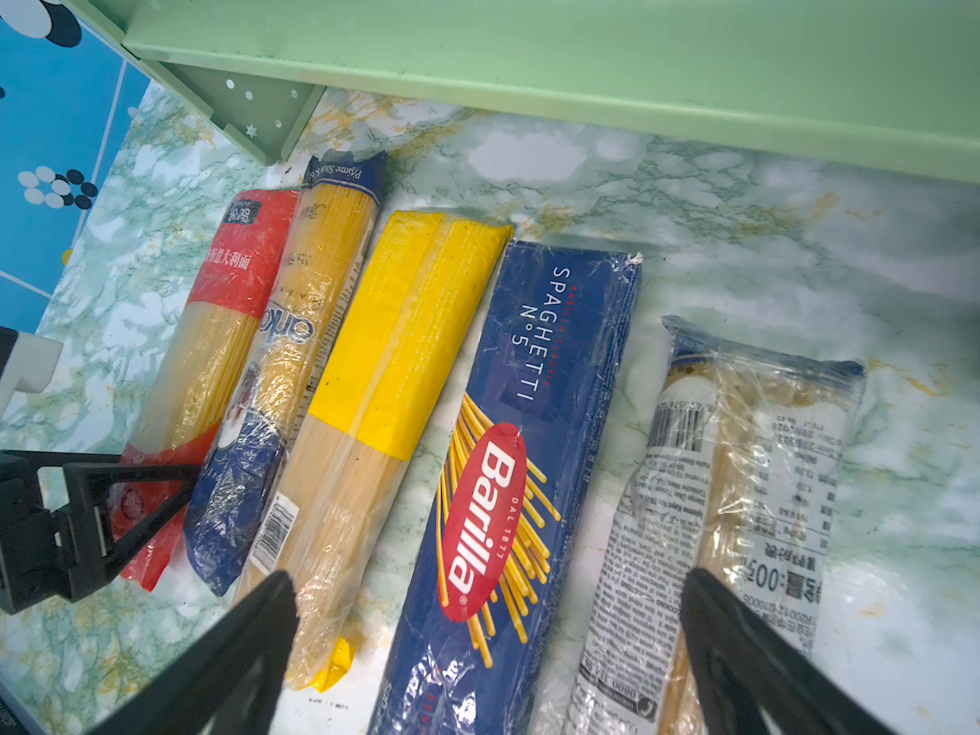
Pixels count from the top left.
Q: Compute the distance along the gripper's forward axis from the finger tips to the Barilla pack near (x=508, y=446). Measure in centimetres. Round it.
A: 9 cm
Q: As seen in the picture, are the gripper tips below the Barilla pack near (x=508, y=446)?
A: Yes
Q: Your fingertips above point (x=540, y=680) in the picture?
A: Yes
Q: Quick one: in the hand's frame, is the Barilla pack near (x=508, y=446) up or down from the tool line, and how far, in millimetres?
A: Down: 32 mm
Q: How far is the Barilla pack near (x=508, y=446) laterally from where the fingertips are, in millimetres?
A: Right: 16 mm
